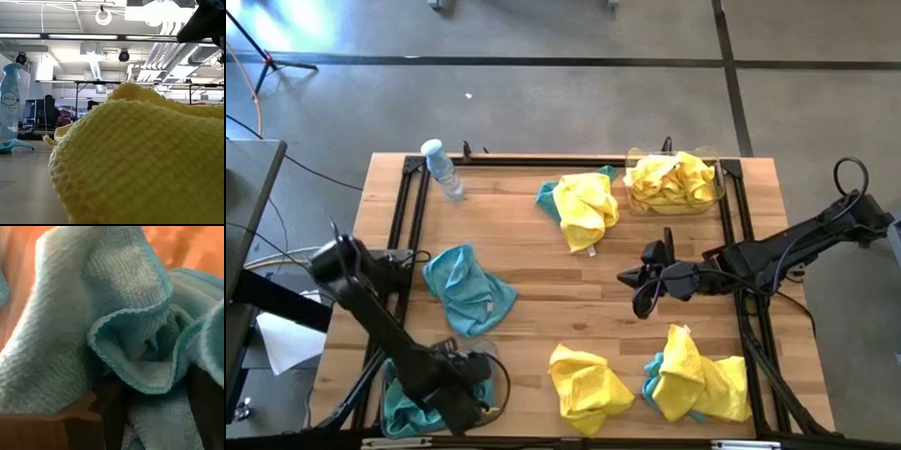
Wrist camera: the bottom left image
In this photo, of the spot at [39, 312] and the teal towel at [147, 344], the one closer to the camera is the spot at [39, 312].
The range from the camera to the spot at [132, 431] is 3.4 in.
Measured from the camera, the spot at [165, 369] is 3.4 in away.
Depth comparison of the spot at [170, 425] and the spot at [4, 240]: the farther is the spot at [4, 240].
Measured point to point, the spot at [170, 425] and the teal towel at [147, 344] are 1.4 in apart.
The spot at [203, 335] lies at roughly 2.9 in from the camera.
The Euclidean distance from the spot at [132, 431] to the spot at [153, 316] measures 2.0 in.
